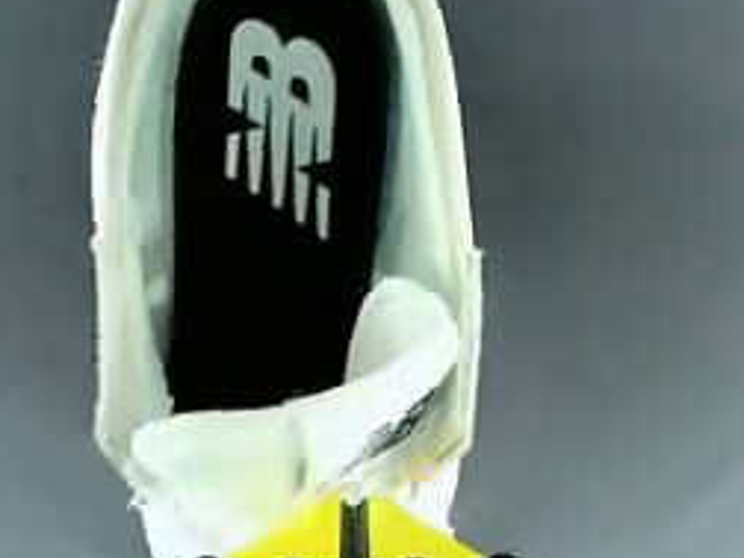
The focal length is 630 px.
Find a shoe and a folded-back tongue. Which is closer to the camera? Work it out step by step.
Shoe: pixel (287, 261), depth ≈ 17.4 cm
Folded-back tongue: pixel (234, 467), depth ≈ 10.9 cm
Compare the depths: 10.9 < 17.4
Answer: folded-back tongue
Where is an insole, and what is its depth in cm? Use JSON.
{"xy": [281, 95], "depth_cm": 16.4}
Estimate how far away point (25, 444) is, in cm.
21.9
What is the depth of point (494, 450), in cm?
23.1
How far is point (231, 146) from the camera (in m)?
0.17
